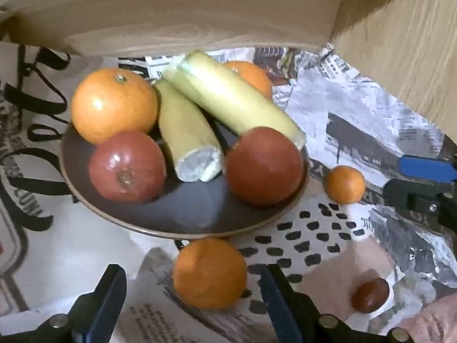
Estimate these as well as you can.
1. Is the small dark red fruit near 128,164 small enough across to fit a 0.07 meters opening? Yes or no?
yes
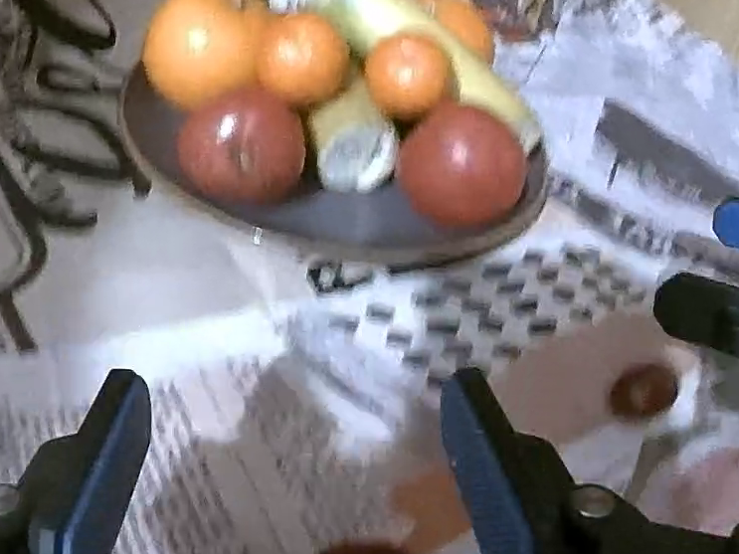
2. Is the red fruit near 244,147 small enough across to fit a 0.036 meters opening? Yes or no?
no
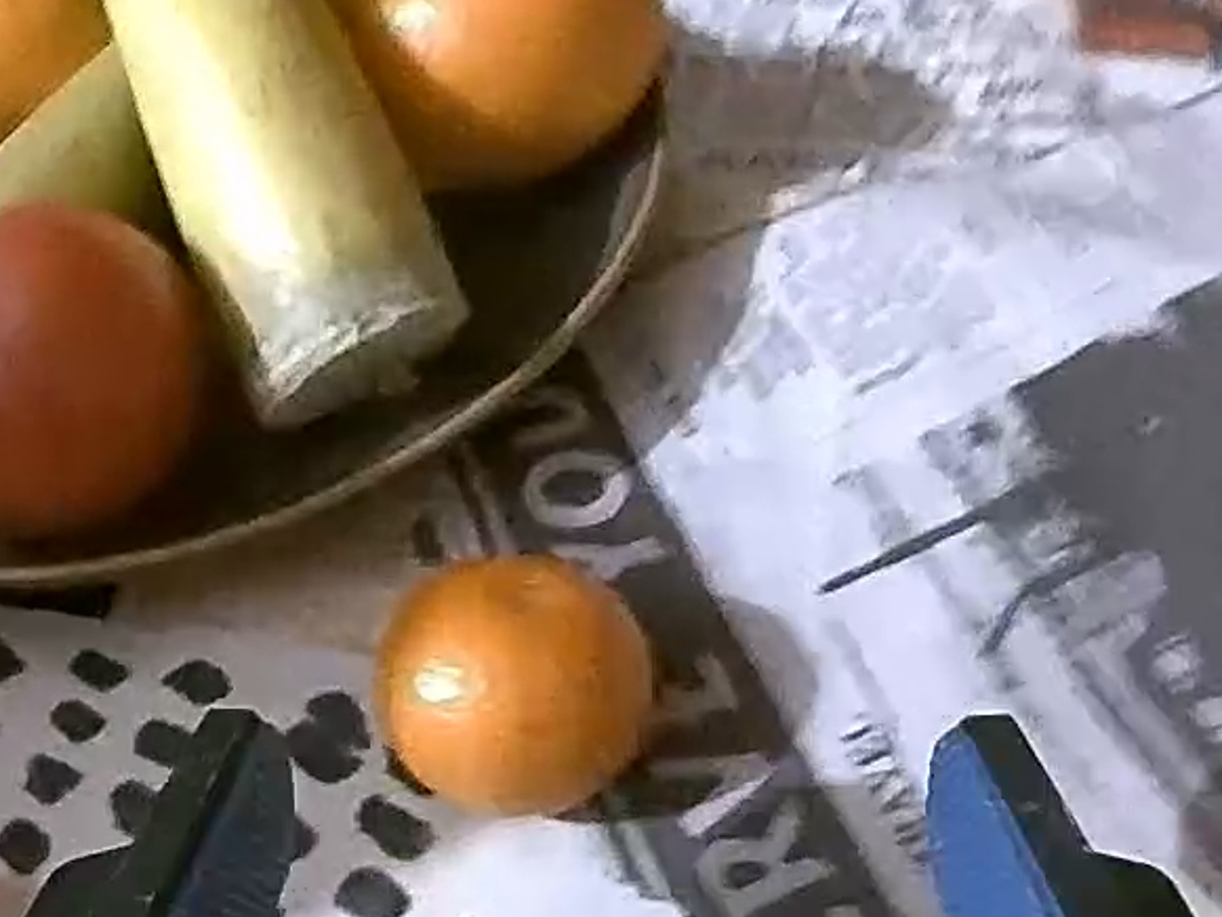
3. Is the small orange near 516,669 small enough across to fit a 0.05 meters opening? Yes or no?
yes
